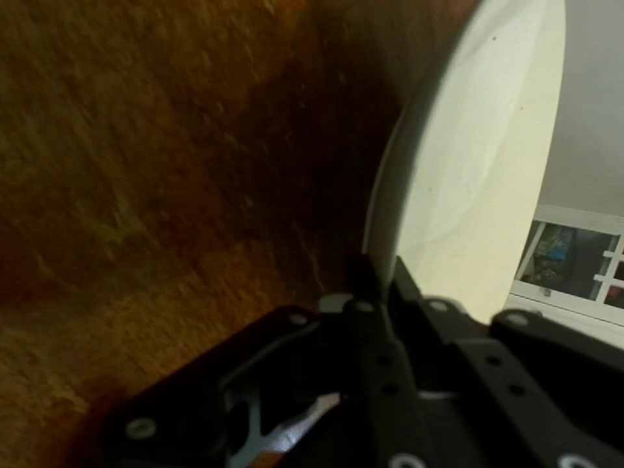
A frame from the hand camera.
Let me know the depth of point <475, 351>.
10.3 centimeters
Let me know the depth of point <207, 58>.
15.2 centimeters
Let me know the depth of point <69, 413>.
13.9 centimeters
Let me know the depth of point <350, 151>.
22.8 centimeters
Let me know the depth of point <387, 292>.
15.0 centimeters
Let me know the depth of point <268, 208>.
19.1 centimeters
